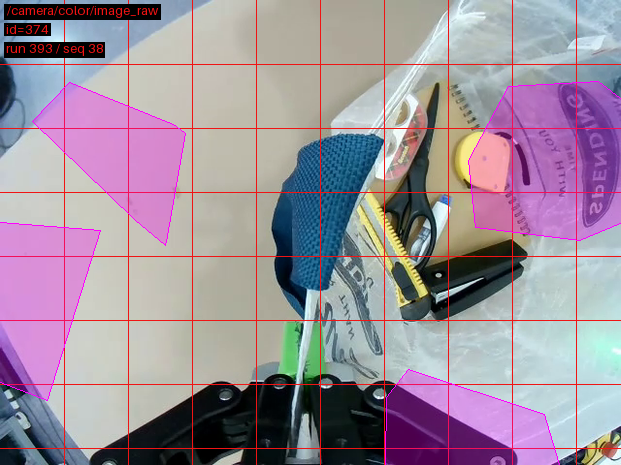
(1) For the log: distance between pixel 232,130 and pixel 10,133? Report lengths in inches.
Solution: 60.9 inches.
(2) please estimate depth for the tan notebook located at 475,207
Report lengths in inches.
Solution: 12.3 inches.
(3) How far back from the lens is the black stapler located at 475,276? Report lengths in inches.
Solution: 11.4 inches.
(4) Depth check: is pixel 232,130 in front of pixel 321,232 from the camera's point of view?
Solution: Nope.
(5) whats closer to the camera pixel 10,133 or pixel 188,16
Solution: Pixel 188,16.
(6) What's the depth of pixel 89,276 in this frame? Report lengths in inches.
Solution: 14.3 inches.
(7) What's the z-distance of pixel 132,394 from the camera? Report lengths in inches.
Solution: 14.9 inches.
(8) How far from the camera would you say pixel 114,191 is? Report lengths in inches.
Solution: 14.0 inches.
